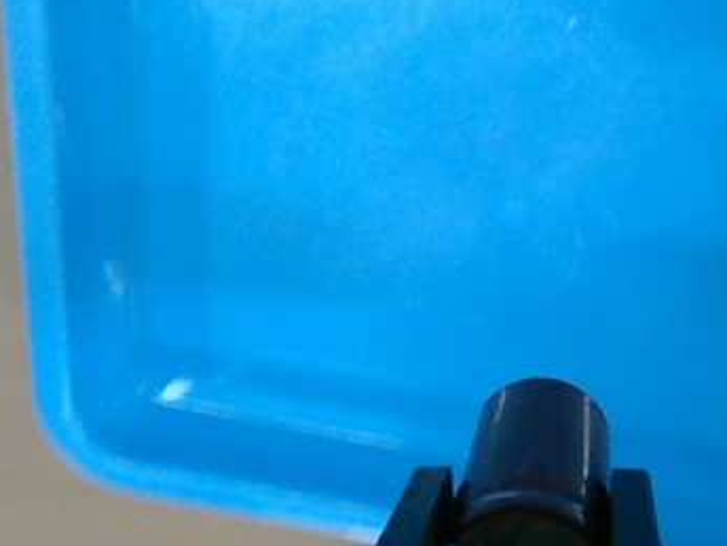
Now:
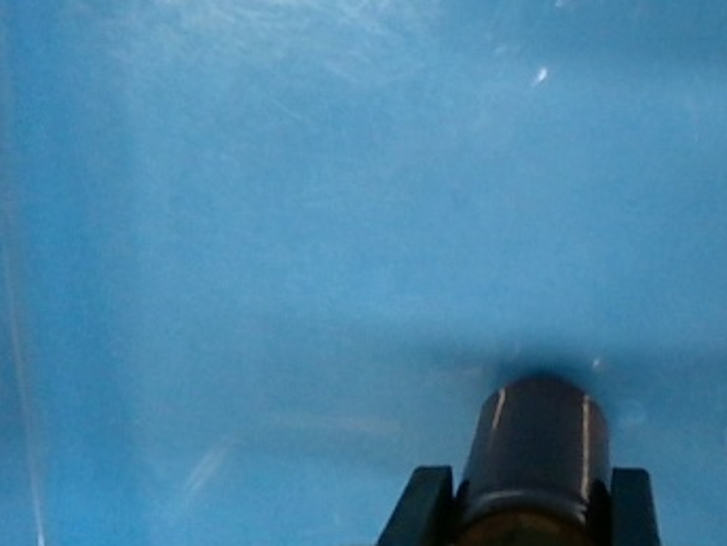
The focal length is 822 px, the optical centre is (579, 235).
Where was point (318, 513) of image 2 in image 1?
[316, 280]
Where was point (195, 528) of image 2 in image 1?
[236, 291]
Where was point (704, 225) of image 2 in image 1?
[555, 86]
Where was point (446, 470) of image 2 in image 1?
on the gripper
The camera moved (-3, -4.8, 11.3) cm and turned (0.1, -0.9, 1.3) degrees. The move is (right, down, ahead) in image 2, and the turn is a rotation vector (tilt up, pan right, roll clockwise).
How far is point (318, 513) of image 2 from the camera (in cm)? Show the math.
In image 1: (316, 280)
Lens distortion: small
Without the rotation = (316, 280) rotated by (-0.1, 0.9, -1.3) degrees = (331, 287)
Parallax in y = 287 - 513 = -226 px
Pixels from centre = 287 - 235 = 52 px
Depth = (focal length * move down - pixels from centre * move ahead) / parallax = (822 * (-4.8) - 52 * 11.3) / (-226) = (-3945.6 - 587.6) / (-226) = -4533.2 / (-226) = 20.1 cm
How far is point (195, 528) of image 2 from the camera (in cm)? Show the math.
In image 1: (236, 291)
Lens distortion: small
Without the rotation = (236, 291) rotated by (-0.1, 0.9, -1.3) degrees = (252, 300)
Parallax in y = 300 - 528 = -228 px
Pixels from centre = 300 - 235 = 65 px
Depth = (focal length * move down - pixels from centre * move ahead) / parallax = (822 * (-4.8) - 65 * 11.3) / (-228) = (-3945.6 - 734.5) / (-228) = -4680.1 / (-228) = 20.5 cm
